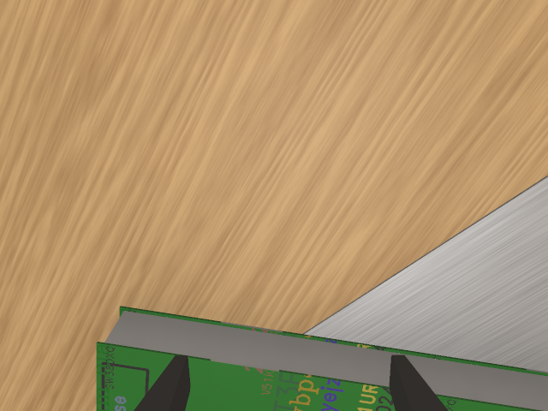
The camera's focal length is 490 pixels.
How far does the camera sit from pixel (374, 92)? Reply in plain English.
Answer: The depth is 17.3 cm.
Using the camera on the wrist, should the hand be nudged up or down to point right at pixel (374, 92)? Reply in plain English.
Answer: It's up.
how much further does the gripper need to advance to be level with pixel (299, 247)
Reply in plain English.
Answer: Close to 5.5 cm.
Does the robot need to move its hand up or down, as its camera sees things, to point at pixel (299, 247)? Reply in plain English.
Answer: The answer is up.
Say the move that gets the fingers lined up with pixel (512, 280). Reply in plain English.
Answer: 9.0 cm right and 0.5 cm up, then it's aligned.
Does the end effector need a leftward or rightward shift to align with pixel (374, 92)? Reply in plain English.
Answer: Right, I think.
